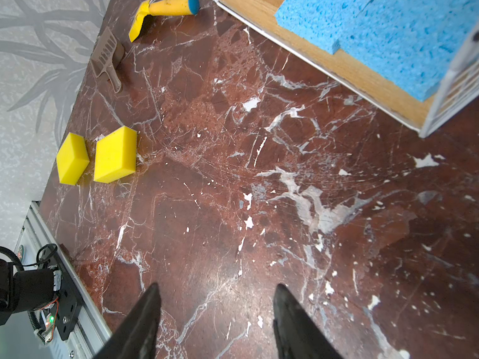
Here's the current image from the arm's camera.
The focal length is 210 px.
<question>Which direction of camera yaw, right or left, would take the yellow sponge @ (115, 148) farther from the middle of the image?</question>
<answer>right</answer>
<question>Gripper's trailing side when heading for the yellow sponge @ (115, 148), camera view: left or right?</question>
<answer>right</answer>
